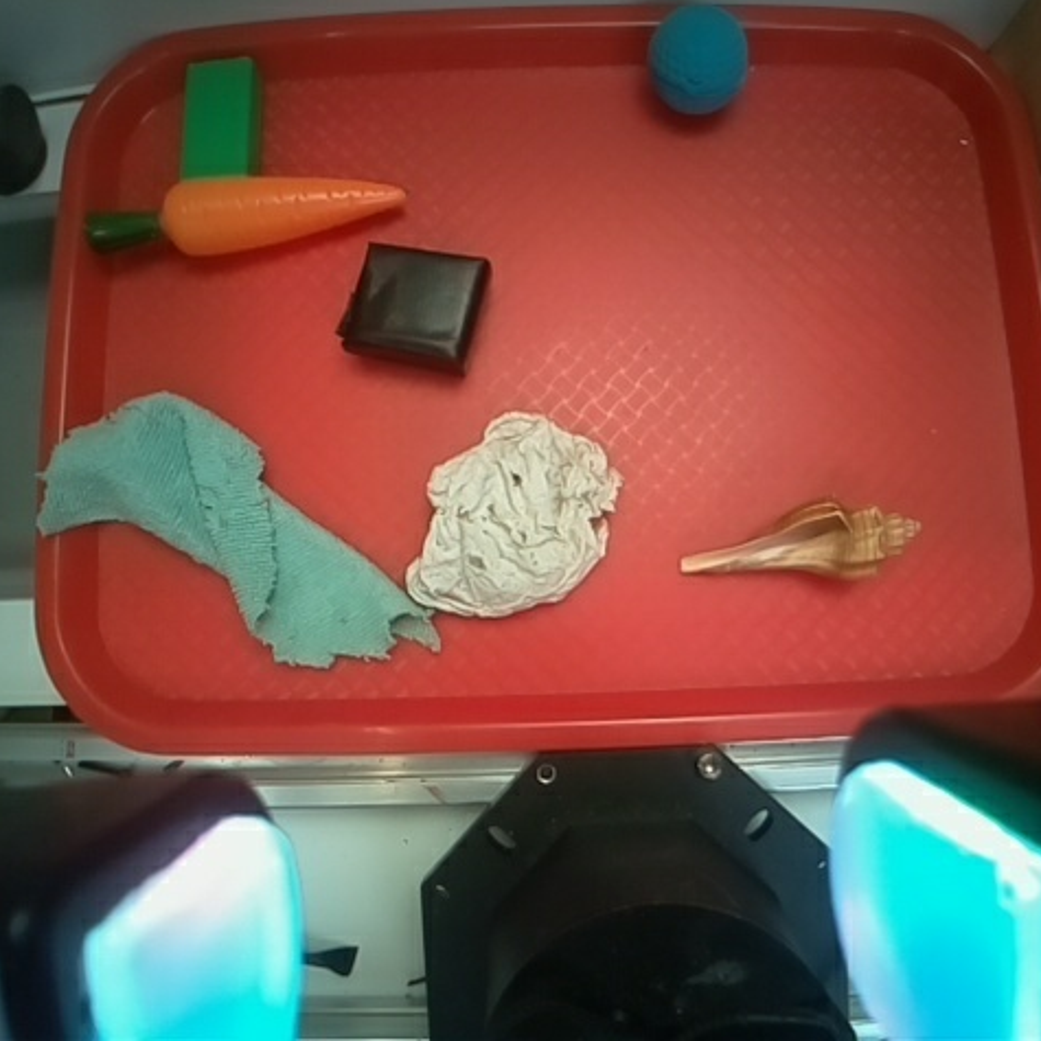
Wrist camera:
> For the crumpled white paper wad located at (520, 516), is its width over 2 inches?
Yep
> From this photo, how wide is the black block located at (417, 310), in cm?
Around 4.9 centimetres
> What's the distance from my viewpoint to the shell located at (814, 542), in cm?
Around 26.8 centimetres
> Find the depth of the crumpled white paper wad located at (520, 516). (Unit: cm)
Around 26.6 centimetres
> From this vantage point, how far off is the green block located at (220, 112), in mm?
Around 294 millimetres
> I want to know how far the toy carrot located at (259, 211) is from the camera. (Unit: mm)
Around 285 millimetres
